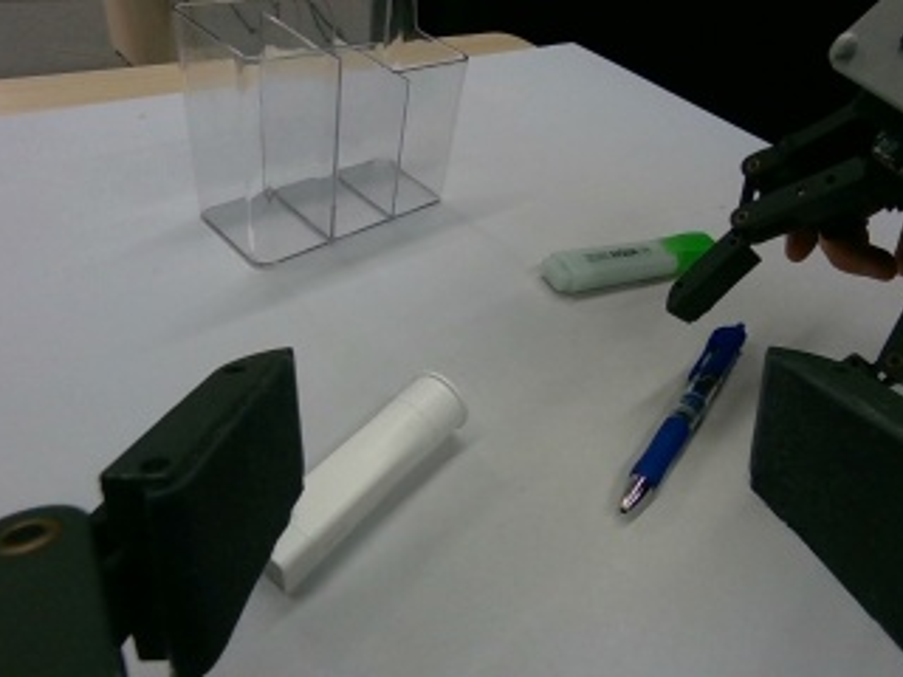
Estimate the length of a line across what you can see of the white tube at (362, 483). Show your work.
True size ≈ 2.2 cm
Opposite edges: (334, 454), (379, 501)
Size in the image = √((379 − 334)² + (501 − 454)²) = 65 px
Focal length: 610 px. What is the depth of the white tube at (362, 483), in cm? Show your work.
Depth = focal length × true size / size in the image = 610 × 2.2 / 65 = 20.6 cm
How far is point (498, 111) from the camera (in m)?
0.49
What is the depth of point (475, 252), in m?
0.34
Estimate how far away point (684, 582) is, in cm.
21.7
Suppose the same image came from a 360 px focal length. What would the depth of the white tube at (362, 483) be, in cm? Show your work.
Depth = focal length × true size / size in the image = 360 × 2.2 / 65 = 12.2 cm
